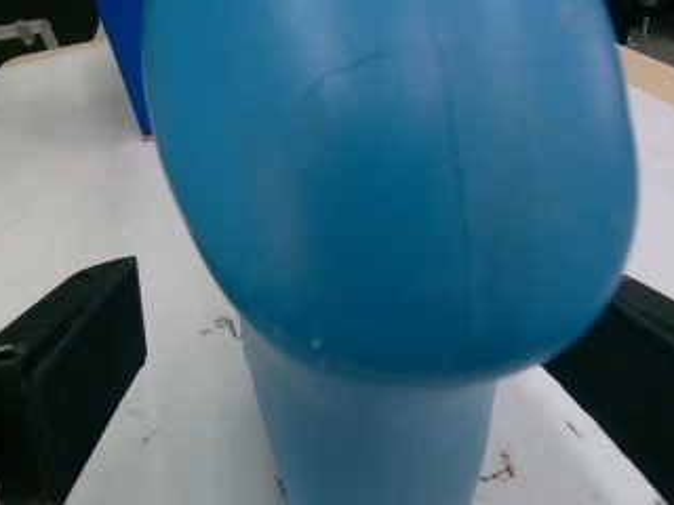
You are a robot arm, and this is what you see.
Of point [62, 173] and point [565, 129], nearest the camera position is point [565, 129].
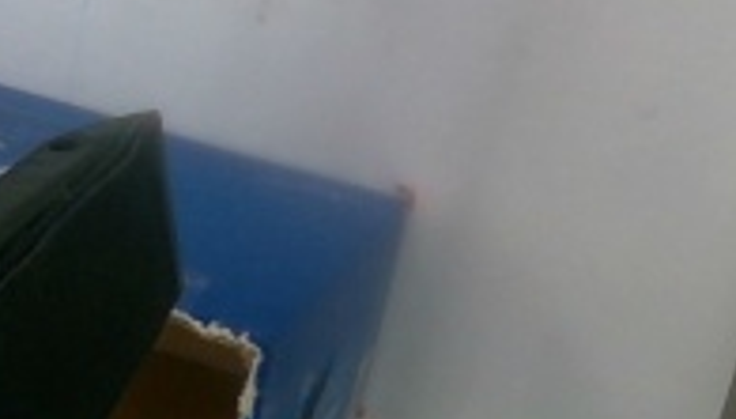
Of point [356, 247] and point [605, 371], nearest the camera position is point [356, 247].
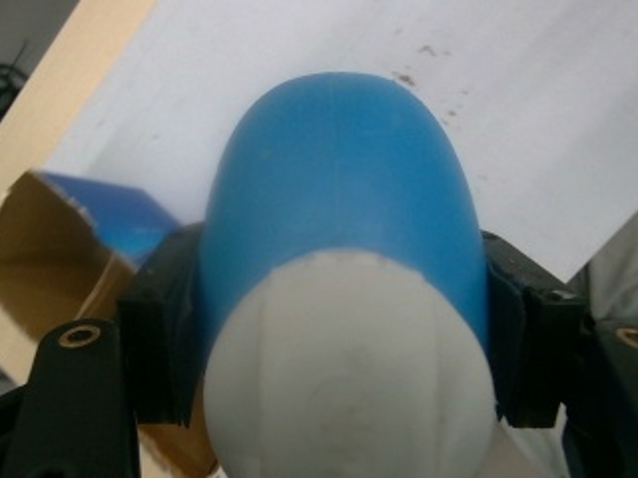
Of point [80, 413] and point [8, 54], nearest the camera position is point [80, 413].
